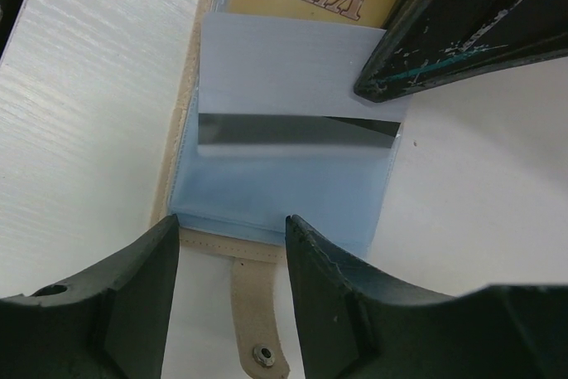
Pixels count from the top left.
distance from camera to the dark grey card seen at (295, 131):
0.150m
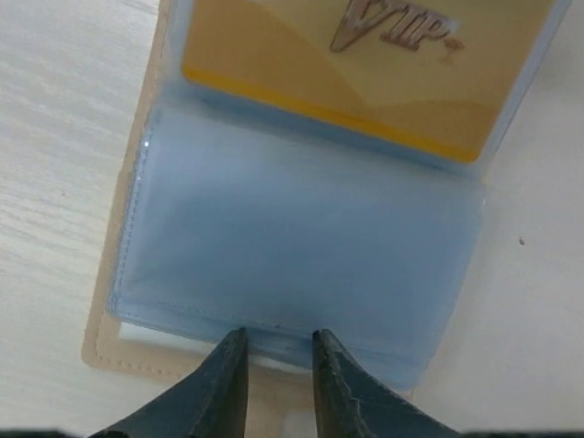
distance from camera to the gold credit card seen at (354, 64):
0.134m
